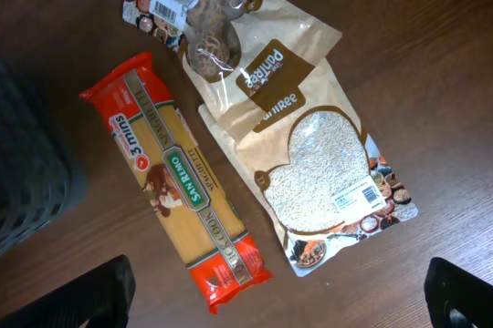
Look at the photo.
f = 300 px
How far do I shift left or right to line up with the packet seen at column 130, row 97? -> 17.6 centimeters to the left
